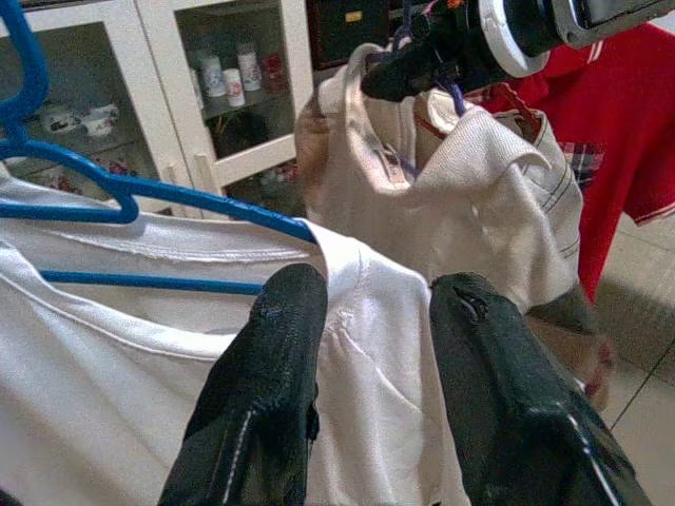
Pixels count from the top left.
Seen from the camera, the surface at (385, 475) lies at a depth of 0.261 m.
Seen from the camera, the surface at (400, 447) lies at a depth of 0.256 m.
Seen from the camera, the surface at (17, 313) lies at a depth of 0.226 m.
